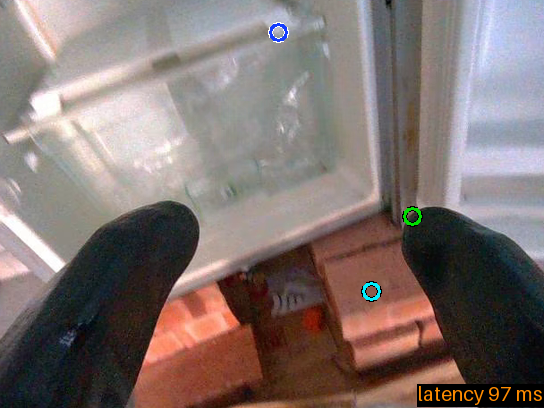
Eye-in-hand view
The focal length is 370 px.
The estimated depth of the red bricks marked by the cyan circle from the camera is 45.0 centimeters.
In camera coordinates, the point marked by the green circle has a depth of 9.9 centimeters.
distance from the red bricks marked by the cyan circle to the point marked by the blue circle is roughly 31.9 centimeters
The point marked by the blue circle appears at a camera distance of 39.6 centimeters.
